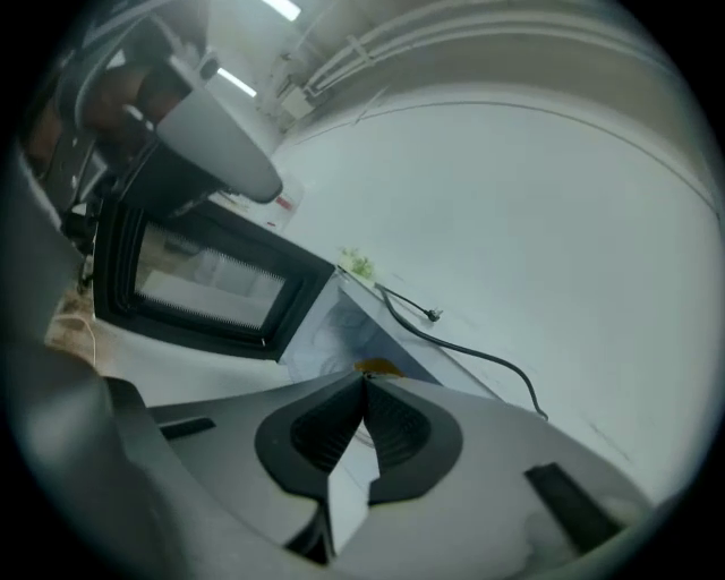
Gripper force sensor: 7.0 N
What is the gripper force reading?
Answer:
The gripper force sensor reads 7.0 N.
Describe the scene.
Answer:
A wide fisheye view shows a gripper in front of what looks like an open microwave, with an orange-yellow object at the tips of its jaws. A dark cord with a plug and something green are near the appliance, beside a large plain white surface. Ceiling lights and another grey and black mechanical part are visible at the upper left.
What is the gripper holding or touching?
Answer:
The edge of an orange-yellow object
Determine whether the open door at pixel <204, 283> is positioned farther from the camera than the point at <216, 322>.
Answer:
no
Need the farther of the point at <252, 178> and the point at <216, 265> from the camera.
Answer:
point at <216, 265>
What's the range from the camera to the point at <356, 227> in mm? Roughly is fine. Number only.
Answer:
838
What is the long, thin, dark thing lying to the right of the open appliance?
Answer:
A power cord with a plug
